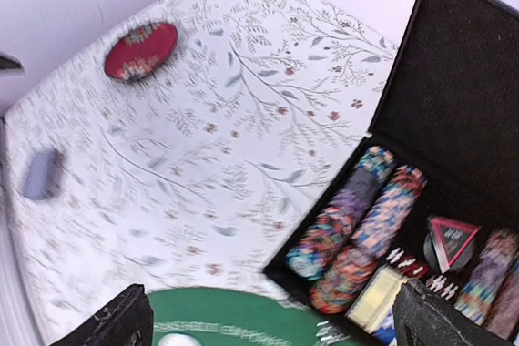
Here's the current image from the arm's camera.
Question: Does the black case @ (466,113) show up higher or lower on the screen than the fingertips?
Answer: higher

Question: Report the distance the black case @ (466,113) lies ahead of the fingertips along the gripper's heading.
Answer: 19.6 centimeters

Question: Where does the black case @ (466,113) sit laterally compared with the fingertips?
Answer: right: 20.0 centimeters

